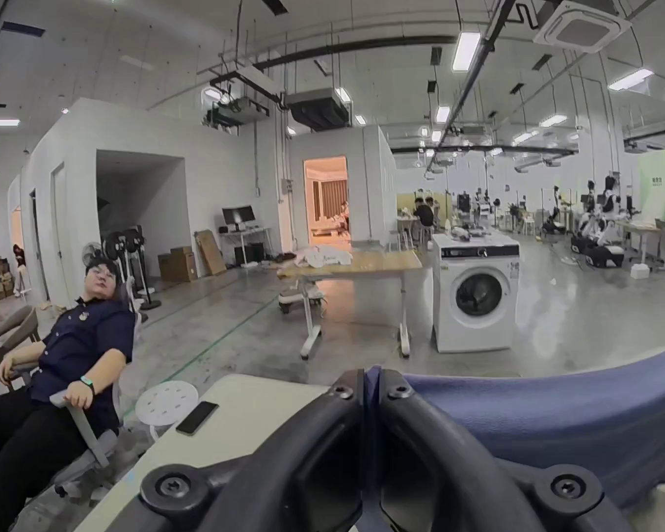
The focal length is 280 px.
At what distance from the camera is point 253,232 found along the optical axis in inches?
233.30

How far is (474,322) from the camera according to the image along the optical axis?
1.851 m

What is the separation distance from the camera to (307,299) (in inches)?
89.58

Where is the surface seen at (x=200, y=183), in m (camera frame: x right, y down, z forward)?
(-2.712, -1.608, 5.117)

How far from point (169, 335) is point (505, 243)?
327.2cm

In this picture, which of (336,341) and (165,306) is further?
(165,306)

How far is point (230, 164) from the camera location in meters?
5.913

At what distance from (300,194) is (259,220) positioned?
50.36 inches

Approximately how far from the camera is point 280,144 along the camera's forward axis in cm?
639.4

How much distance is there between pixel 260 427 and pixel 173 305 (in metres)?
3.628

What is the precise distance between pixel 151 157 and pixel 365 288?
4367 millimetres

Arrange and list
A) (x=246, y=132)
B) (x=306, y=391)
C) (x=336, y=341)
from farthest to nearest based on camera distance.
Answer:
(x=246, y=132) > (x=336, y=341) > (x=306, y=391)

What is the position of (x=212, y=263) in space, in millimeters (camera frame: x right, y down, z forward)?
(-2400, -34, 5254)

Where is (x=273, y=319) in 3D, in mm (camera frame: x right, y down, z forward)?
(-663, 593, 3015)

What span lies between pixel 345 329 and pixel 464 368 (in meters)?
1.200

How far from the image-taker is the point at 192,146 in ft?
15.810

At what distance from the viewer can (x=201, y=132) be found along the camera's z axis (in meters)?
4.995

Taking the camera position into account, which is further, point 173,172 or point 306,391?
point 173,172

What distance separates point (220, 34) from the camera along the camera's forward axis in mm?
4428

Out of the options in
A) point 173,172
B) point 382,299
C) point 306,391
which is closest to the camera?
point 306,391

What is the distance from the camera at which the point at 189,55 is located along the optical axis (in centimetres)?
495.5

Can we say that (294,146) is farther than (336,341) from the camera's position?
Yes

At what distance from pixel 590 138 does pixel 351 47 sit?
5897 mm
